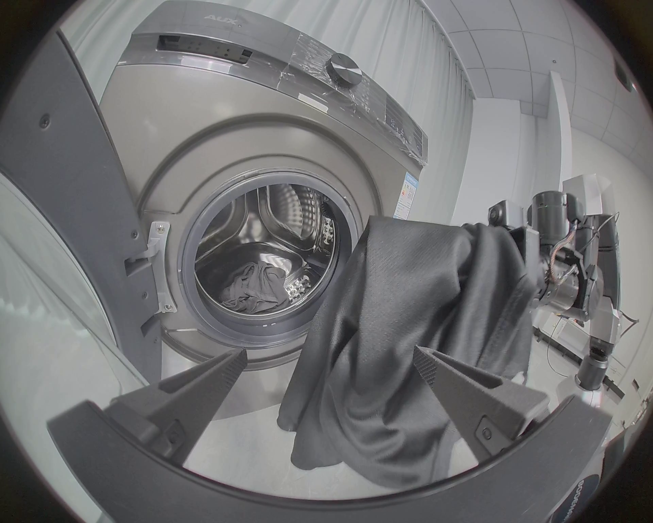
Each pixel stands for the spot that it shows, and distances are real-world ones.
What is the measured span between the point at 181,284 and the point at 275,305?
0.854ft

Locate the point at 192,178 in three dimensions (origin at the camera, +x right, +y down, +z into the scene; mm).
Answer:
(-154, -96, 164)

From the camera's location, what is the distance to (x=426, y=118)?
1.044 meters

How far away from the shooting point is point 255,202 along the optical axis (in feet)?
1.524

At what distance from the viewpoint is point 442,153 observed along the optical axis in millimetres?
1352

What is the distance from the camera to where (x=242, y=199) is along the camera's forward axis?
0.443 m

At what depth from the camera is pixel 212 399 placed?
0.061 m

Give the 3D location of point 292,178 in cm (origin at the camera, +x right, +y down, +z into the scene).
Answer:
(-4.4, -11.3, 22.8)

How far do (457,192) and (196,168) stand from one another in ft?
8.730

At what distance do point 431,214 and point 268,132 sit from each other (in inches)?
72.95

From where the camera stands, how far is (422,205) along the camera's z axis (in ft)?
4.723

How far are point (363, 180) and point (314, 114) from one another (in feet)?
0.462

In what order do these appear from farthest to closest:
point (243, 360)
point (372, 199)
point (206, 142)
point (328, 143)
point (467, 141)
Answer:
point (467, 141) > point (372, 199) > point (328, 143) > point (206, 142) > point (243, 360)

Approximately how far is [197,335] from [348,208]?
33.7 centimetres

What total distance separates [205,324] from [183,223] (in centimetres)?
15.9

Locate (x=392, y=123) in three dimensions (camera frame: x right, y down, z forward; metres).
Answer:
(0.125, -0.256, 0.265)

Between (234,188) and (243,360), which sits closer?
(243,360)

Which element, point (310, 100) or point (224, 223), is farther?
point (224, 223)

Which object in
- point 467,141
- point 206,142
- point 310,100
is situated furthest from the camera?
point 467,141

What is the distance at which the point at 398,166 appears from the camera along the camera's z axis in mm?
323

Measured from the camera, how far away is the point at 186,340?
23.0cm

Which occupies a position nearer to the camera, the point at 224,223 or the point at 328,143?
the point at 328,143

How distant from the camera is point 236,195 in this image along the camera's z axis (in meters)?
0.198
